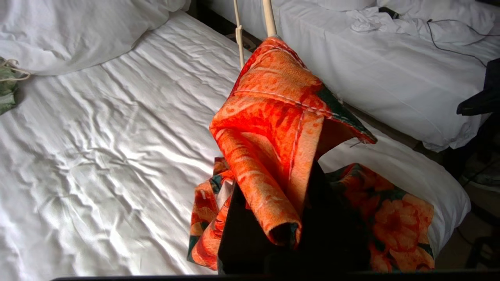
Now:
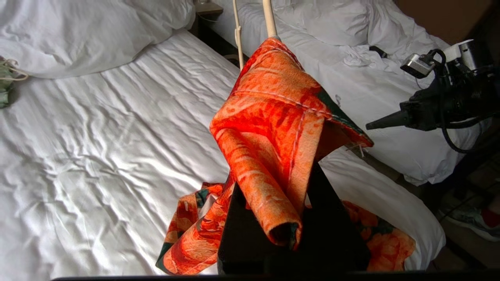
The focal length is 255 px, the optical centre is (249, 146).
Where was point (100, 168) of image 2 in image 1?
[110, 159]
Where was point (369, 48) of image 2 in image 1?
[379, 10]
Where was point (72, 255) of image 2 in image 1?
[91, 245]
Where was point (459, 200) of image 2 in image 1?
[484, 163]
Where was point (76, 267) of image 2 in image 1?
[96, 257]
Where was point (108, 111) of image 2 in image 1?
[112, 102]
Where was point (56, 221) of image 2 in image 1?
[72, 214]
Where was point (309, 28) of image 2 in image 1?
out of view
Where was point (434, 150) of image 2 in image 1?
[455, 113]
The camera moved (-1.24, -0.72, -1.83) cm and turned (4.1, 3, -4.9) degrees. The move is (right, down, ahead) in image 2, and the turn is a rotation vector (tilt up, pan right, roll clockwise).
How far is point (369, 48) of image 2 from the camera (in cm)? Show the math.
Same point in image 1: (379, 10)
Lens distortion: small
Corrected for the turn = (379, 10) rotated by (-4.1, -3, 4.9) degrees = (368, 46)
Parallax in y = 46 − 48 = -2 px, too small to triangulate
Estimated depth ≈ 128.7 cm
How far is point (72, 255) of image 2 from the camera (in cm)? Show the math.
Same point in image 1: (91, 245)
Lens distortion: small
Corrected for the turn = (91, 245) rotated by (-4.1, -3, 4.9) degrees = (57, 255)
Parallax in x = 57 − 72 = -15 px
Pixels from centre = 57 − 249 = -192 px
Depth = (focal length × move right − pixels from centre × move ahead) ÷ parallax = (255 × (-1.24) − (-192) × (-1.83)) ÷ (-15) = (-316.2 − 351.36) ÷ (-15) = -667.56 ÷ (-15) = 44.5 cm
